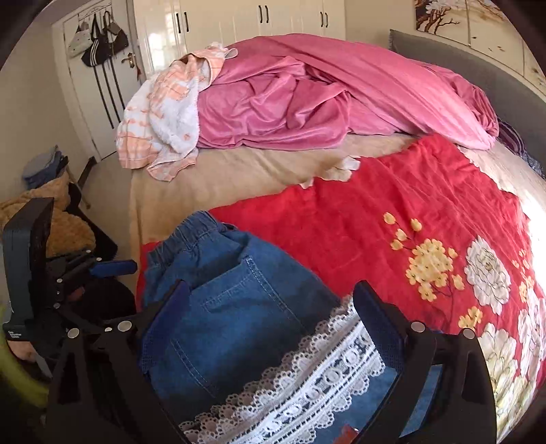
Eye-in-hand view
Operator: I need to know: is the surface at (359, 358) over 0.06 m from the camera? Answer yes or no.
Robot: yes
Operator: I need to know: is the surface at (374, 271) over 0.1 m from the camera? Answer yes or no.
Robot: yes
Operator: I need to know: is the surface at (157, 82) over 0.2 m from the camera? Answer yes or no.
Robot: yes
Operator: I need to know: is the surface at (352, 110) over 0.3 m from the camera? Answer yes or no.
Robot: yes
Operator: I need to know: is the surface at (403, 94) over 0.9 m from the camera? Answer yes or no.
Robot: no
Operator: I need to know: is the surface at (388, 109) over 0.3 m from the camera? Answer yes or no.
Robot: yes
